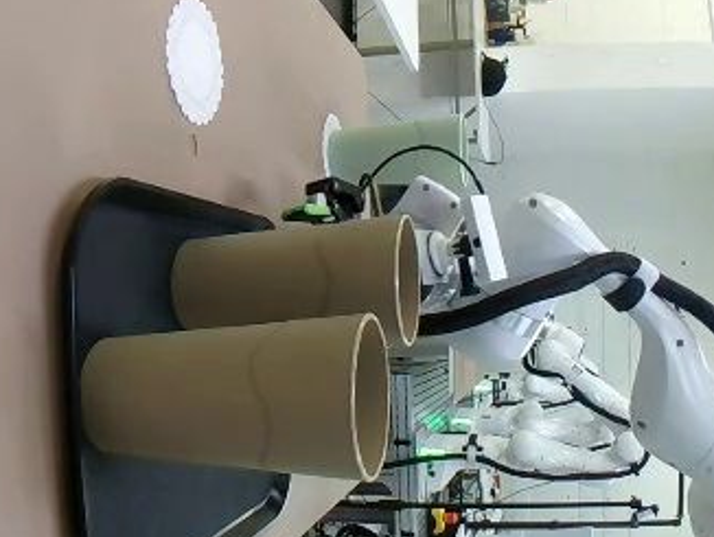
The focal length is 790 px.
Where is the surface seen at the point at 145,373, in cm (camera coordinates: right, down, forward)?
(-10.8, 5.2, 39.4)

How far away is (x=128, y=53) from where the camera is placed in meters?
0.473

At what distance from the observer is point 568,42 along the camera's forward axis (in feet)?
13.331

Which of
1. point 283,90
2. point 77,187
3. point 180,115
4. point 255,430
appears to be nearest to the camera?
point 255,430

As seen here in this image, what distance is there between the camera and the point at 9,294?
36.1cm

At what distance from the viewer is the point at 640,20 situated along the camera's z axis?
394.3cm

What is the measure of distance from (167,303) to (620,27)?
3.998m

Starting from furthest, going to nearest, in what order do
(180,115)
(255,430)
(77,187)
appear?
1. (180,115)
2. (77,187)
3. (255,430)

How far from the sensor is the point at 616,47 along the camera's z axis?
3.867m

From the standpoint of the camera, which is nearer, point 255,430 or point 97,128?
point 255,430

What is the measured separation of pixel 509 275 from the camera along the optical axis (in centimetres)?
73.8

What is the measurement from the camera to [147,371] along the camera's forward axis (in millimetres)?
394

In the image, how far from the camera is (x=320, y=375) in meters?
0.368

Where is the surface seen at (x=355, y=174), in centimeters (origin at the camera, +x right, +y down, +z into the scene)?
(-0.2, -11.2, 93.6)

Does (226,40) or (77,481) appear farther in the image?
(226,40)

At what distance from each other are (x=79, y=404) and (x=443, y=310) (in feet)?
1.227

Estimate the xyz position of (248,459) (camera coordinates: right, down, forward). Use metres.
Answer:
(-0.055, 0.094, 0.387)

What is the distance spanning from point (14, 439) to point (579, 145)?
15.072 feet

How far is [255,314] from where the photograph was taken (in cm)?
51.5

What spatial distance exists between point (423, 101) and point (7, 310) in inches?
154.00

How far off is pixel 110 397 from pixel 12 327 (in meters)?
0.065

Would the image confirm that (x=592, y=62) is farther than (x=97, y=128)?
Yes

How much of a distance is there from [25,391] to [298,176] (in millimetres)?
504
